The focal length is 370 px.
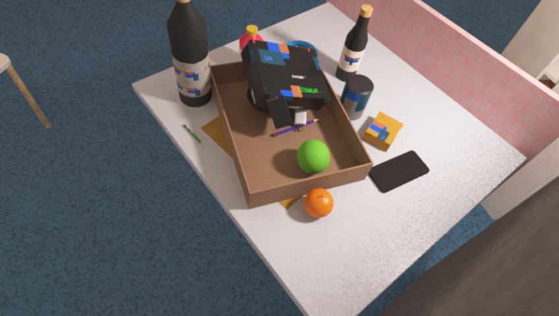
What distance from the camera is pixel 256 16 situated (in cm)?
267.0

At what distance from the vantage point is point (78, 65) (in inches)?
88.33

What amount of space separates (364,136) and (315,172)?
20.1 centimetres

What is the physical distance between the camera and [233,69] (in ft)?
3.370

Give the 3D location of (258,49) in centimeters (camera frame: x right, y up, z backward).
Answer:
(-5.1, 26.0, -88.8)

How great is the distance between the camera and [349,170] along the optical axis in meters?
0.858

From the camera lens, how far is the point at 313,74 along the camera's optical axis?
0.951 metres

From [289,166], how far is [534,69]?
1.117m

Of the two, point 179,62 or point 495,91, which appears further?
point 495,91

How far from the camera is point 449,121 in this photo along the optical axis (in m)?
1.070

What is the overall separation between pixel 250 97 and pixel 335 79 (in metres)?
0.275

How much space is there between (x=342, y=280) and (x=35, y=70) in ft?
7.353

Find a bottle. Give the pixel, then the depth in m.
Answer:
[354,45], 1.008 m

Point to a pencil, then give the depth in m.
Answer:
[293, 128], 0.986 m

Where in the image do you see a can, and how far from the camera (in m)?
(356, 95), 0.953 m

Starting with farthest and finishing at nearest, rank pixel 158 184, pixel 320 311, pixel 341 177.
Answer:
pixel 158 184
pixel 341 177
pixel 320 311

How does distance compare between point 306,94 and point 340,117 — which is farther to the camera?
point 340,117

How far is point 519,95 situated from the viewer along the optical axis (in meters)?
0.957

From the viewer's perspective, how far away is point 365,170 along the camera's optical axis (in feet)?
2.902

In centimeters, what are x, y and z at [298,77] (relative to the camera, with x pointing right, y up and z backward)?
(4.6, 19.9, -91.7)
